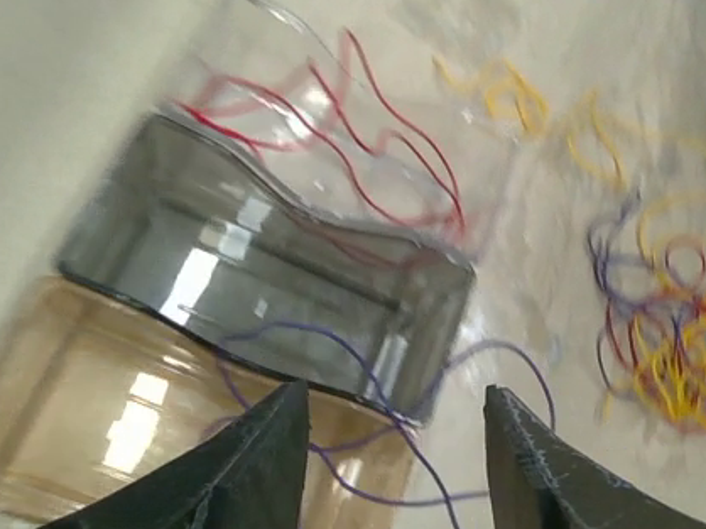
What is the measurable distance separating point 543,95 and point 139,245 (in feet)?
0.897

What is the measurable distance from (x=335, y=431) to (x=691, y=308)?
0.825 ft

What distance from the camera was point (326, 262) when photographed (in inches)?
14.07

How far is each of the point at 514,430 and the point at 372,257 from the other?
0.254 meters

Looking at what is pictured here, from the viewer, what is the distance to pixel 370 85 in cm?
40.4

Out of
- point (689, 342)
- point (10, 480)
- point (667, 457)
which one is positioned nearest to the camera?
point (10, 480)

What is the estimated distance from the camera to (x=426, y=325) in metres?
0.330

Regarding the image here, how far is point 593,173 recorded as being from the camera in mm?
426

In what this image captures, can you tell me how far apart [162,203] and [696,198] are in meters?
0.351

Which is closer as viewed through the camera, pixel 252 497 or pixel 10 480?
pixel 252 497

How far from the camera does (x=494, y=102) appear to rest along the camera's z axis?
0.424 metres

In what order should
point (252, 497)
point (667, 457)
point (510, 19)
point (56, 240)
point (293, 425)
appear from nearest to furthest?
point (252, 497) < point (293, 425) < point (56, 240) < point (667, 457) < point (510, 19)

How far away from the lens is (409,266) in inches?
12.97

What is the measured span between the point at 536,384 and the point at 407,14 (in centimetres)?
24.8

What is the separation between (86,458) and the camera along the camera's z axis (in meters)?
0.301

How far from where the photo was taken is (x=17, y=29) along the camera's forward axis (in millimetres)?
361

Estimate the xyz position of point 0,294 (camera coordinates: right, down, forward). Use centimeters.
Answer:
(-15.8, 1.4, 31.6)

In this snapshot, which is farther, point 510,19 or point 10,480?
point 510,19

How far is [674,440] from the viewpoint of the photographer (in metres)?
0.374

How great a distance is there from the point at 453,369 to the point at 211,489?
0.279 meters

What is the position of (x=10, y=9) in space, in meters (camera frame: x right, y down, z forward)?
(-0.174, -0.131, 0.364)

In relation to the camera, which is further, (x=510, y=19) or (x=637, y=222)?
(x=510, y=19)

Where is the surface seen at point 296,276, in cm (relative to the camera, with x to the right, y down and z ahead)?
(-2.9, 0.6, 35.1)
